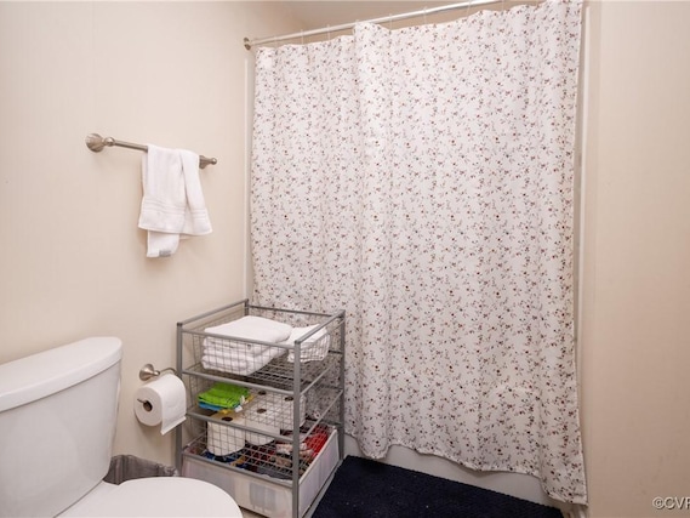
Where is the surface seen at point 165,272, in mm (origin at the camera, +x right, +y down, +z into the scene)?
(-693, 51, 1399)

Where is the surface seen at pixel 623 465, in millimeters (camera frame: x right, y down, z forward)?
(894, 662, 1183)

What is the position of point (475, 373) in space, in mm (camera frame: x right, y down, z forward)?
(549, 479, 1540)

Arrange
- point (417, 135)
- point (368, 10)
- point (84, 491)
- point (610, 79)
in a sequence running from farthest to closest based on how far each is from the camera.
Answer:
1. point (368, 10)
2. point (417, 135)
3. point (610, 79)
4. point (84, 491)

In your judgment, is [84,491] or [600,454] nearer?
[84,491]

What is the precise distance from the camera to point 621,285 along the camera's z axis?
1.15m

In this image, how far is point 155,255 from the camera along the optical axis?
4.12 feet

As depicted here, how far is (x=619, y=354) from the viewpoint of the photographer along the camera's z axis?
3.83 feet

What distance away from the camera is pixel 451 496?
155cm

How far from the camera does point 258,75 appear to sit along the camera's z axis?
1.78 meters

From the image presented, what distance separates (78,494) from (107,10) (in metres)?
1.40

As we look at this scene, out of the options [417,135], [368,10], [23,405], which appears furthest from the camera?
[368,10]

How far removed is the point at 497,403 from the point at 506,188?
2.90ft

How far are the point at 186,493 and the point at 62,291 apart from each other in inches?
26.2

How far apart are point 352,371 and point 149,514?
3.29 feet

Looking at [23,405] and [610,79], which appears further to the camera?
[610,79]

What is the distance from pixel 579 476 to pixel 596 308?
660 millimetres

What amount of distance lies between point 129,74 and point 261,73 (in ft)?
2.32

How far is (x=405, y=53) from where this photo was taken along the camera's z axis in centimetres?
158

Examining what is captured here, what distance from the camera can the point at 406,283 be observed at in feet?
5.34

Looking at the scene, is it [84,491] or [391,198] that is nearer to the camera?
[84,491]

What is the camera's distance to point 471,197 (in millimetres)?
1516

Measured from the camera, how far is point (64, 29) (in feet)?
3.37
